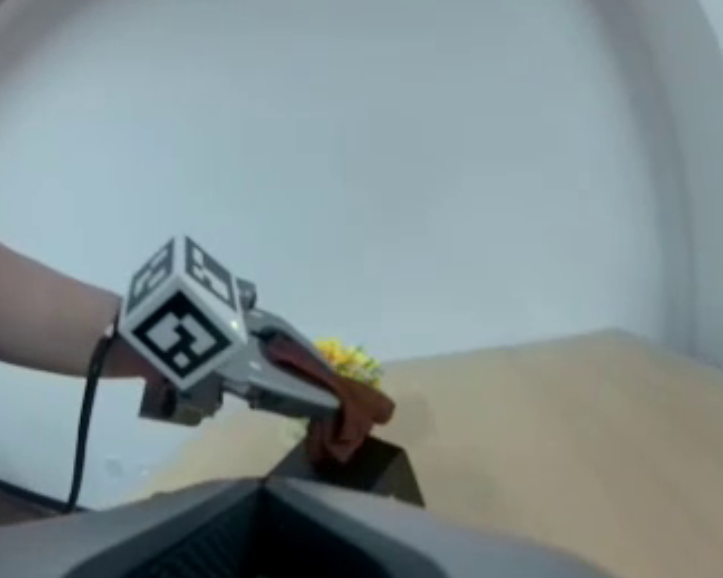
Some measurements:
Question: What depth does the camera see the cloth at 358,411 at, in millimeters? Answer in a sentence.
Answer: The cloth at 358,411 has a depth from the camera of 315 mm.

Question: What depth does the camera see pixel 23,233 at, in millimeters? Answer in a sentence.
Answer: Pixel 23,233 has a depth from the camera of 907 mm.

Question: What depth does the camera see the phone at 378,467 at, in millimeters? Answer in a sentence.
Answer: The phone at 378,467 has a depth from the camera of 289 mm.

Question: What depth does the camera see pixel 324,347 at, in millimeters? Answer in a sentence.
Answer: Pixel 324,347 has a depth from the camera of 476 mm.

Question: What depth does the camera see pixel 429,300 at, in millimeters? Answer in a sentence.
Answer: Pixel 429,300 has a depth from the camera of 872 mm.

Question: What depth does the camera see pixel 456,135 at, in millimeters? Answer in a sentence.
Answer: Pixel 456,135 has a depth from the camera of 828 mm.

